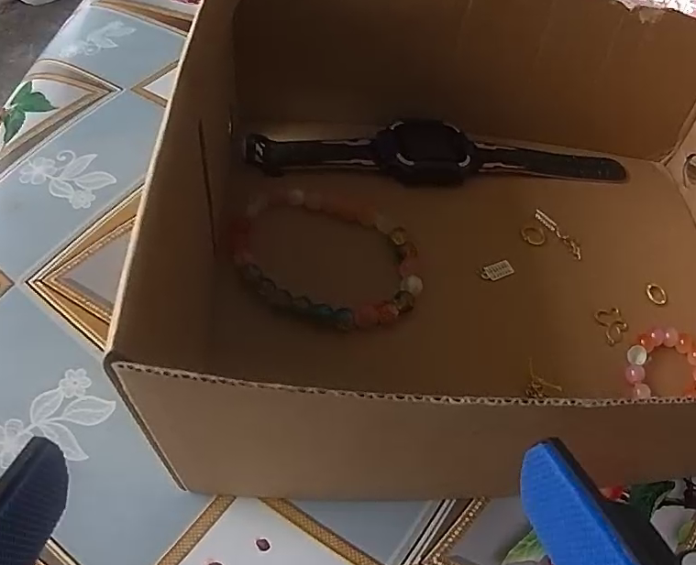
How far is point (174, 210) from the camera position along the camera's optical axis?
0.151 metres

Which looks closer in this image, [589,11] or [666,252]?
[589,11]

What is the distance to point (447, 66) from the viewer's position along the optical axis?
280mm

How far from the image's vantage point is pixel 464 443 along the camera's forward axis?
134 mm

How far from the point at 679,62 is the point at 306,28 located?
216 mm

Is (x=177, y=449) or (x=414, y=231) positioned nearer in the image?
(x=177, y=449)

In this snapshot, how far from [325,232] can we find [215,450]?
14.1 centimetres

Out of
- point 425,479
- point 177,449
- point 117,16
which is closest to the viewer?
point 177,449

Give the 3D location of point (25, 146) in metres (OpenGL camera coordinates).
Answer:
(-0.186, 0.081, -0.283)

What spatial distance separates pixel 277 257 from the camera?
0.254 metres

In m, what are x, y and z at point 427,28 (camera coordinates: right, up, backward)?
(0.042, 0.127, -0.262)

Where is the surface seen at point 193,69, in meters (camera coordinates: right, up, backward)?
(-0.049, 0.071, -0.171)

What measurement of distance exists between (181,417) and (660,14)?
30.3 centimetres

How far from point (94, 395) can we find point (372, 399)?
0.149 meters

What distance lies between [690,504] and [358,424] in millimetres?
193

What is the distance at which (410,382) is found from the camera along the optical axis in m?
0.228

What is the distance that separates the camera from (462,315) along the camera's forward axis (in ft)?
0.818

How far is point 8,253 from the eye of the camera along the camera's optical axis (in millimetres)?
241

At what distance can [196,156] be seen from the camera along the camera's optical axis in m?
0.180

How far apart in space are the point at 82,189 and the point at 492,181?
0.221 metres

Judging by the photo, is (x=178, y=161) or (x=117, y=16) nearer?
(x=178, y=161)

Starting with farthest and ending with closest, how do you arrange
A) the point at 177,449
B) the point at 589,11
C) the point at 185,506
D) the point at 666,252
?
the point at 666,252
the point at 589,11
the point at 185,506
the point at 177,449

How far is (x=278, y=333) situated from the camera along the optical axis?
233 mm
